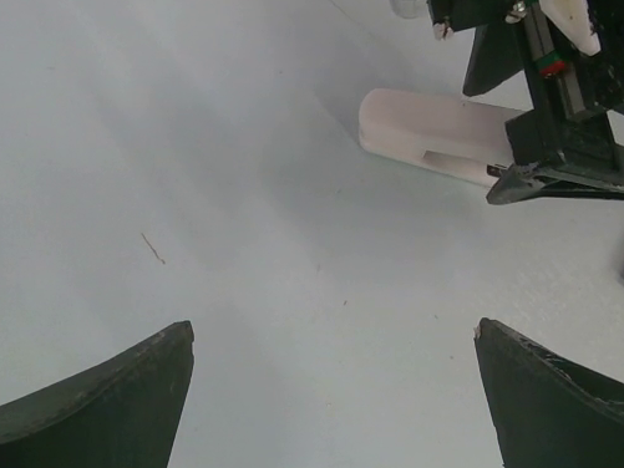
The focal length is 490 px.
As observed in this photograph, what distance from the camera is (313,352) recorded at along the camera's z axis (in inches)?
11.54

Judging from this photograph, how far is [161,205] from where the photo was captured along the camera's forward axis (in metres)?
0.315

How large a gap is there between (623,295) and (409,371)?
14.6cm

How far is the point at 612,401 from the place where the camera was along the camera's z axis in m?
0.085

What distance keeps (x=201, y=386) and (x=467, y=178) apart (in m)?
0.211

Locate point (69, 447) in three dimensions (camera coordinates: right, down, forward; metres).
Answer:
(-0.041, 0.036, 0.082)

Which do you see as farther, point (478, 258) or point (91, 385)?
point (478, 258)

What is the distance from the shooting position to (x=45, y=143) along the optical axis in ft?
1.066

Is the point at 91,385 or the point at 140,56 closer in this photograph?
the point at 91,385

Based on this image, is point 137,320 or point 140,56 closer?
point 137,320

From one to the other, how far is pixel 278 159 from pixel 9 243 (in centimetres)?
17.5

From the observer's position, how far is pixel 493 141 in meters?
0.264

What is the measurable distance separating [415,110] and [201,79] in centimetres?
14.7

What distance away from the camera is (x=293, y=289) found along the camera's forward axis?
11.87 inches

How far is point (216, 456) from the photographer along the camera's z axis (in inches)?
11.10

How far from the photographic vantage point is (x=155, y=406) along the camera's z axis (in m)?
0.119

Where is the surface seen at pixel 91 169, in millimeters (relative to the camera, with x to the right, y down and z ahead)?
(-141, -41, 321)

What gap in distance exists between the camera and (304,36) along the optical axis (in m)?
0.337

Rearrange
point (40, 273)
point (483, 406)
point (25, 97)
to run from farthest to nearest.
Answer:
point (25, 97), point (40, 273), point (483, 406)

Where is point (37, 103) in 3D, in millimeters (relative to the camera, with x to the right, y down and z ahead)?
(-180, -85, 331)

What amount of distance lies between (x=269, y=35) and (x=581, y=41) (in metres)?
0.225

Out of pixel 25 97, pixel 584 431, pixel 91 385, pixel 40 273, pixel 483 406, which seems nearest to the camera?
pixel 584 431
